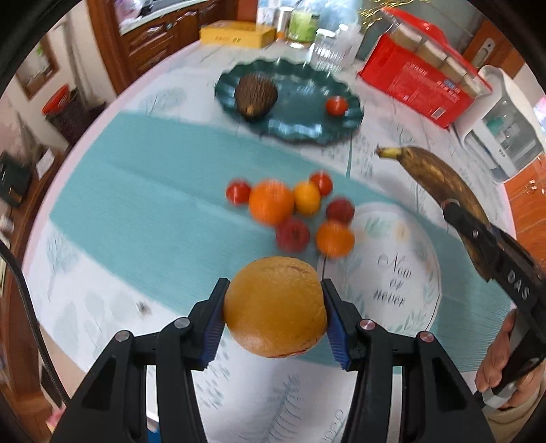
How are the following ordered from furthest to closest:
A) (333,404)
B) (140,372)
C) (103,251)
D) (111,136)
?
(111,136) → (103,251) → (333,404) → (140,372)

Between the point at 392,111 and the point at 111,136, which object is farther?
the point at 392,111

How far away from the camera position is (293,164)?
0.256 meters

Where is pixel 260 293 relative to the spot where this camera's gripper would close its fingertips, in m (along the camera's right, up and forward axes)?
(-0.005, 0.008, -0.044)

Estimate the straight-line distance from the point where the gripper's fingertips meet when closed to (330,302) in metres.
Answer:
0.045

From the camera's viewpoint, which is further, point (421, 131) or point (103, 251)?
point (421, 131)

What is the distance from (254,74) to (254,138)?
9.4 cm

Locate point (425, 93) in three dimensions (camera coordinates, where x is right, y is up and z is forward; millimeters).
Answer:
(358, 321, 309)

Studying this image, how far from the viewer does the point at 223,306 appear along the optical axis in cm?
9.5

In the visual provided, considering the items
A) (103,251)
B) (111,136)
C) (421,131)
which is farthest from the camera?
(421,131)

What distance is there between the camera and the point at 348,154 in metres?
0.276

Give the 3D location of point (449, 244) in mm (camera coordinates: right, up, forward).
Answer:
(293, -22, 255)

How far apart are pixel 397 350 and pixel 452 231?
33.8 cm

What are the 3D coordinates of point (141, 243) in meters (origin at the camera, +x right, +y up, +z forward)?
(-0.145, -0.013, 0.201)

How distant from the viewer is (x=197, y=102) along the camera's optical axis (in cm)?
27.9

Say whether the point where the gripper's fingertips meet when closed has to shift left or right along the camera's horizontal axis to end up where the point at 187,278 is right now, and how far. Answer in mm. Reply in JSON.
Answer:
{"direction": "left", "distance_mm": 85}

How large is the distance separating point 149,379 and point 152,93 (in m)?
0.442

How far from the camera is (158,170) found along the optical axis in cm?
23.1

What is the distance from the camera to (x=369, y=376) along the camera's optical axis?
0.159ft

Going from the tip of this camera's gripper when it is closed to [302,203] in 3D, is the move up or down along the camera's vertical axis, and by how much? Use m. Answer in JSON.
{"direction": "up", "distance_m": 0.063}

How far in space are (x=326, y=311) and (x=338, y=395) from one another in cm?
16.7

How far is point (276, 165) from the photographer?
9.93 inches

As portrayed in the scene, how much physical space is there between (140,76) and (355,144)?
1.371m

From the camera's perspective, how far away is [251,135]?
26.4cm

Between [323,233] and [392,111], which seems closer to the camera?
[323,233]

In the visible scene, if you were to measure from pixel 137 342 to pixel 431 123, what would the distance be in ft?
2.124

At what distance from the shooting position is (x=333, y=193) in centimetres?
25.0
